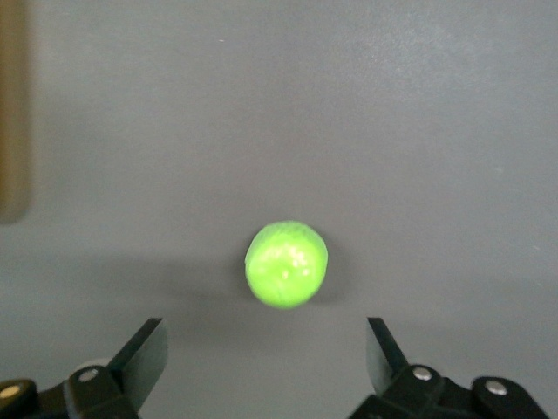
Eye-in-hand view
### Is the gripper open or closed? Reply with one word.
Open

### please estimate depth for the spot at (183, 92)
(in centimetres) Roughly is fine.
32 centimeters.

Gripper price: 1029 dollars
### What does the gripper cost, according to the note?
The gripper costs 1029 dollars.

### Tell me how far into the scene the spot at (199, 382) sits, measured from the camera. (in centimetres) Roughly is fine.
36 centimeters.

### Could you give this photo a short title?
Green Ball Before the Gripper

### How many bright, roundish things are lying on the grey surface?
Just one

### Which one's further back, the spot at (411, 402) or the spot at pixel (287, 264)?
The spot at pixel (287, 264).

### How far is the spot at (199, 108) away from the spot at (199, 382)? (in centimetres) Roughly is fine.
29 centimeters.

